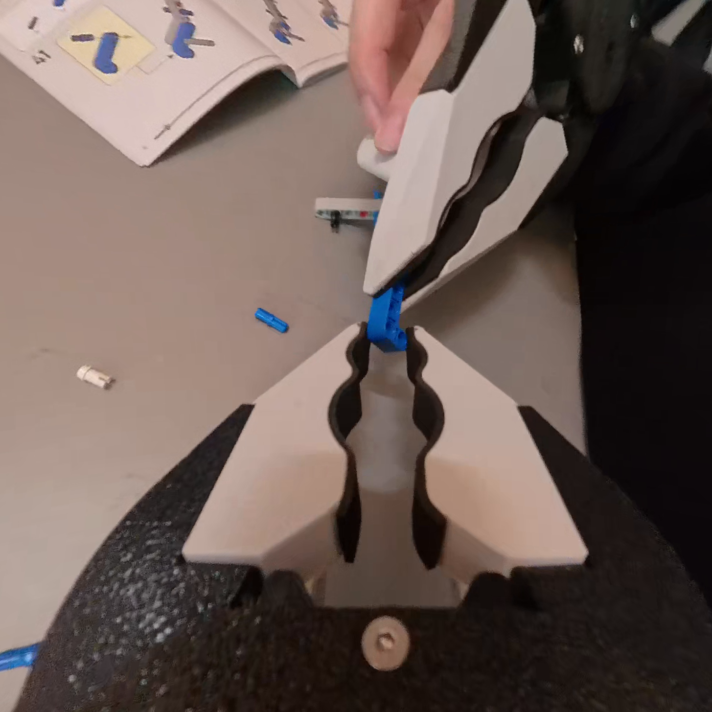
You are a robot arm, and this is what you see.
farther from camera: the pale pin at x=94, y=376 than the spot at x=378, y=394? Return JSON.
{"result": false}

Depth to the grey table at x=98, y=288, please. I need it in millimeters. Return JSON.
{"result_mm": 177}

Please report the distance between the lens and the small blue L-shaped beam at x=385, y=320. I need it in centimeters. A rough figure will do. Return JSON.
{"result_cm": 14}

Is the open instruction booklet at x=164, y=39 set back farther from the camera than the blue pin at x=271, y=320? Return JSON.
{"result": true}

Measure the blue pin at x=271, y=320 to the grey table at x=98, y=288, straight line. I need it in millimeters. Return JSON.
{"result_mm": 71}

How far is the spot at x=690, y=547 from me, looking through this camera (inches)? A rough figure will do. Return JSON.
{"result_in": 6}

